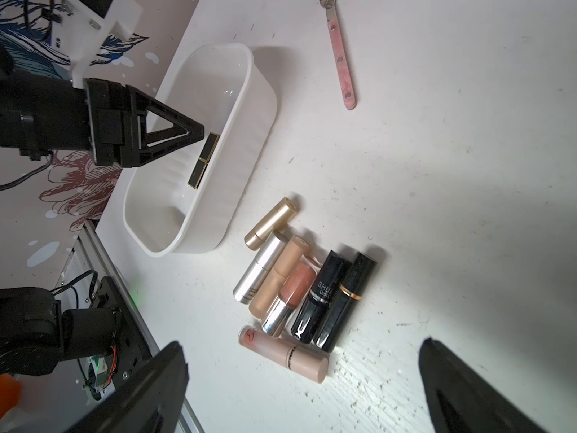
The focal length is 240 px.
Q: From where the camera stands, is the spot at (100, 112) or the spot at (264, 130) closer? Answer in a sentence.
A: The spot at (100, 112) is closest.
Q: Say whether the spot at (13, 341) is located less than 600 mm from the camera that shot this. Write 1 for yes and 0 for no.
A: 1
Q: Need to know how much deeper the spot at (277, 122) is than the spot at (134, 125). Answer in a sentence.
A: The spot at (277, 122) sits 82 mm further back.
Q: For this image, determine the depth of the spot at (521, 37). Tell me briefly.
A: 175 mm, roughly.
